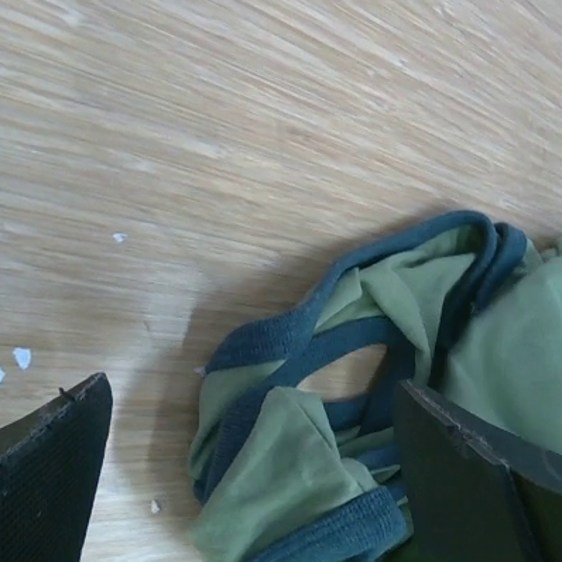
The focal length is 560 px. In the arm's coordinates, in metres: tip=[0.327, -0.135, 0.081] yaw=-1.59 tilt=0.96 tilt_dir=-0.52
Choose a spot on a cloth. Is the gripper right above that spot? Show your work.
Cloth: at (531, 338)
Where the gripper would land: (153, 359)
Error right in the picture ≈ 0.184 m
Error up in the picture ≈ 0.000 m
Picture right, in the arm's axes = (cos(yaw), sin(yaw)) = (cos(-1.59), sin(-1.59)) = (-0.019, -1.000)
Picture up, in the arm's axes = (-sin(yaw), cos(yaw)) = (1.000, -0.019)
Move = error right × picture right + error up × picture up = 0.184 × (-0.019, -1.000) + 0.000 × (1.000, -0.019) = (-0.003, -0.184) m
Target = tip + move = (0.327, -0.135) + (-0.003, -0.184) = (0.324, -0.319) m
Distance to move = √((-0.003)² + (-0.184)²) = 0.184 m
Lined up (within 0.02 m)? 0.184 ≥ 0.02, so no
